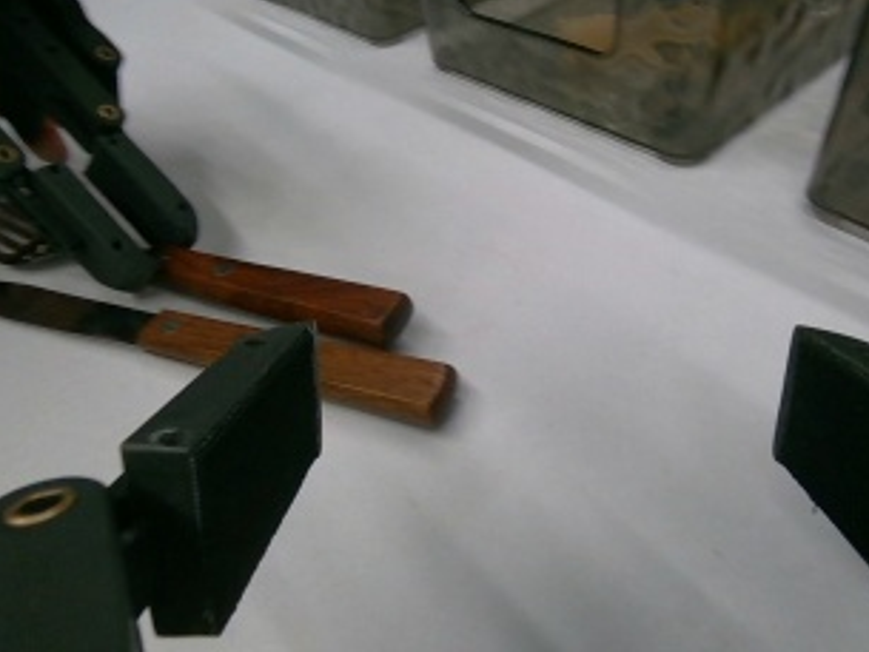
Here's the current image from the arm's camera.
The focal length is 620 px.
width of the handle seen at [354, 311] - 0.5 inches
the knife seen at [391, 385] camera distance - 6.1 inches
